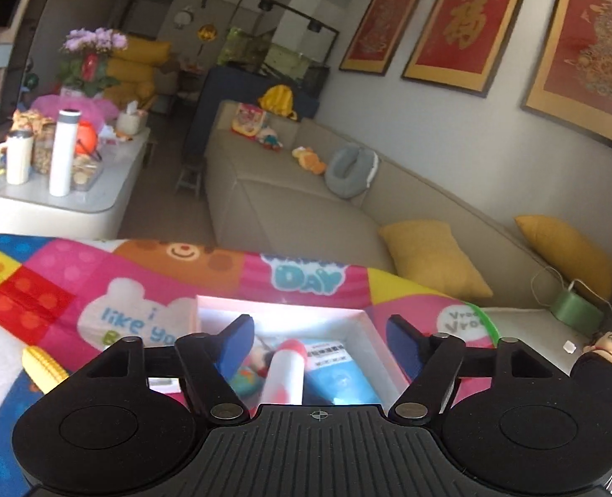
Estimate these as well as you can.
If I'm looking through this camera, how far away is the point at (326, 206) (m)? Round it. The camera is separated from the point at (326, 206) by 1.30 m.
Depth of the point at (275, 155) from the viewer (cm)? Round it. In camera coordinates, the point at (275, 155) has a depth of 177 cm.
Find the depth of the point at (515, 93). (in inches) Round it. From where the picture was taken, the point at (515, 93) is about 41 in away.
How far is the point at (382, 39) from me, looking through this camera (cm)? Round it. The point at (382, 39) lies at roughly 189 cm from the camera.
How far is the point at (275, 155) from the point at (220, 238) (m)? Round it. A straight line from the point at (275, 155) to the point at (220, 238) would be 0.68 m long.
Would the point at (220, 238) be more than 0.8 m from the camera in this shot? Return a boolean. true
